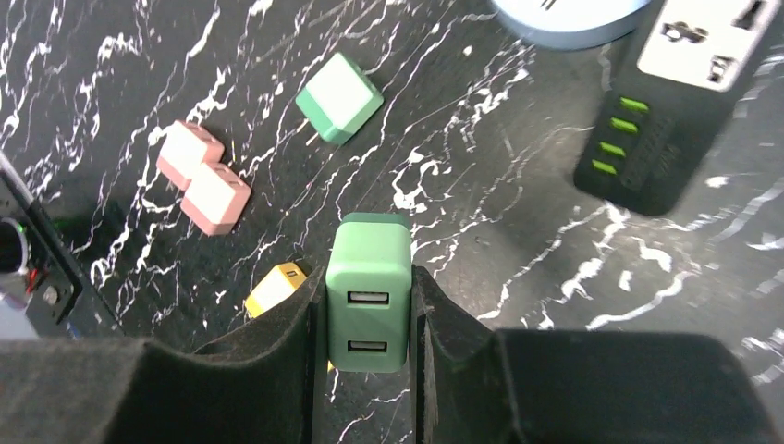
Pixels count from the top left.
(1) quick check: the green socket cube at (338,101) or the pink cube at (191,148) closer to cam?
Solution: green socket cube
